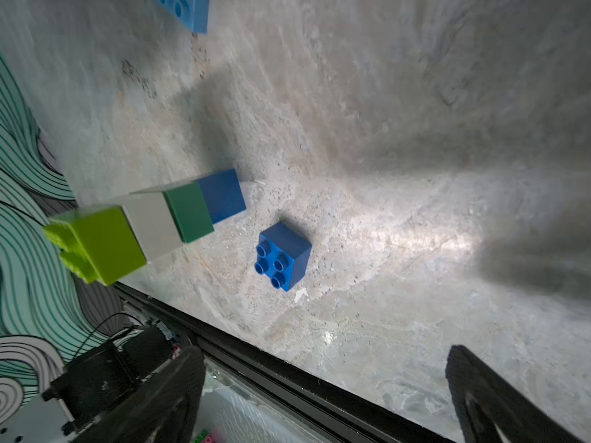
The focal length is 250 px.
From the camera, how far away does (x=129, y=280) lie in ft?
1.847

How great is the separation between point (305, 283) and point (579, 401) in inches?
6.00

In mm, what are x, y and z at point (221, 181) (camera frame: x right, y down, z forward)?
(-53, -28, 190)

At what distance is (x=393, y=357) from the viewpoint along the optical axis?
0.522ft

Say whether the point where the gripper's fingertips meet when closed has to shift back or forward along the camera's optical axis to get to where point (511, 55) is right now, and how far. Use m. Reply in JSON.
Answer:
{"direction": "back", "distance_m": 0.018}

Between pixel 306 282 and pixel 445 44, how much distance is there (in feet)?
0.508

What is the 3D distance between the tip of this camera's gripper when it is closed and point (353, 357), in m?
0.107

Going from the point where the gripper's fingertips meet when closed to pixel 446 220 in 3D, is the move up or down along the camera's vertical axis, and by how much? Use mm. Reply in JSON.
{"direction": "up", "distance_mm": 50}

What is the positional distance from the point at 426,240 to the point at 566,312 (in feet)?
0.193

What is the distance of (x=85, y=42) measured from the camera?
0.282 m

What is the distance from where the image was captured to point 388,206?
0.126 meters

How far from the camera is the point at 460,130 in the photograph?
0.308ft

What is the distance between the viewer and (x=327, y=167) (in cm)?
14.1

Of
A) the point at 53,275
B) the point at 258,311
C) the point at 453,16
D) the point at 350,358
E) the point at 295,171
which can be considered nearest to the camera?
the point at 453,16

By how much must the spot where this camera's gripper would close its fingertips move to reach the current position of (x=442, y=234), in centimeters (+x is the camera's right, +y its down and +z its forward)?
(5.9, -4.4, 1.7)

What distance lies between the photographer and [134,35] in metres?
0.220

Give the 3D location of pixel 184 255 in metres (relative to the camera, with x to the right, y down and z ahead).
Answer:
(-0.133, 0.039, 0.321)

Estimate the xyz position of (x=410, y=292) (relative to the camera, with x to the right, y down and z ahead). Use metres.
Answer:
(0.065, 0.037, 0.135)

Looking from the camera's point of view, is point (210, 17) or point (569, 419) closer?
point (569, 419)

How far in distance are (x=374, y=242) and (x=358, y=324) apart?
0.210 feet

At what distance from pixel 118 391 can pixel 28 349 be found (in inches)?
14.63

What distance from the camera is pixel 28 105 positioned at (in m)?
0.540

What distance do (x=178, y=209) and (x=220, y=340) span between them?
0.826 ft

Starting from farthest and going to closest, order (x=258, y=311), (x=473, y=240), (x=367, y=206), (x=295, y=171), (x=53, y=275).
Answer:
(x=53, y=275)
(x=258, y=311)
(x=295, y=171)
(x=367, y=206)
(x=473, y=240)

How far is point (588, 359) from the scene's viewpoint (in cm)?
9.1

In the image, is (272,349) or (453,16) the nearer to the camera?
(453,16)
